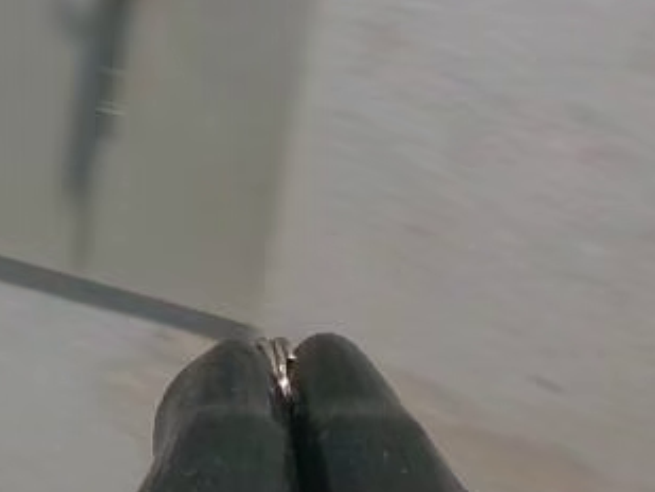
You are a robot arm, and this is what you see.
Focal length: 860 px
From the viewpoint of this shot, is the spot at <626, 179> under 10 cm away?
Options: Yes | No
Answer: No
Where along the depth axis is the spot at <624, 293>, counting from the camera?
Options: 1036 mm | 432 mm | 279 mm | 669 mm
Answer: 279 mm
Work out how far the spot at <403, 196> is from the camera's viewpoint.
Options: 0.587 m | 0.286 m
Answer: 0.286 m
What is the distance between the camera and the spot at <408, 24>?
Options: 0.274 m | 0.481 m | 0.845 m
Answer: 0.274 m
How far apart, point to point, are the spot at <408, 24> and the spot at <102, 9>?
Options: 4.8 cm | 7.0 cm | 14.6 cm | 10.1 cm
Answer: 10.1 cm
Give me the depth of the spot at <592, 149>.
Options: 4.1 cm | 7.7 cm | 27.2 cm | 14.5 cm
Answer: 27.2 cm
